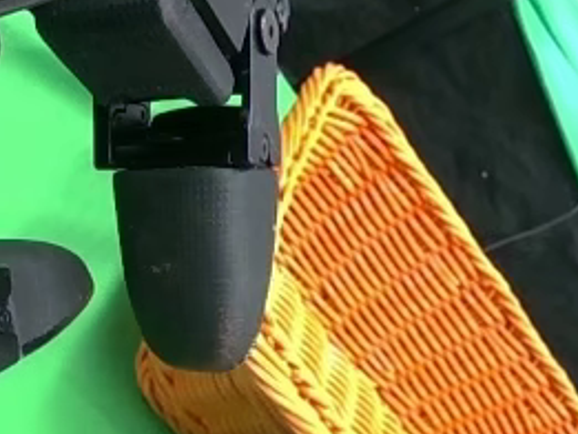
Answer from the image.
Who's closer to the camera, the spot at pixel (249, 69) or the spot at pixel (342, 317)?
The spot at pixel (249, 69).
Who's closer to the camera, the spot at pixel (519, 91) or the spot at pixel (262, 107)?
The spot at pixel (262, 107).
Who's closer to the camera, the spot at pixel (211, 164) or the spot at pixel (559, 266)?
The spot at pixel (211, 164).
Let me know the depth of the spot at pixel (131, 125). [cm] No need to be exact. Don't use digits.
Thirteen centimetres.
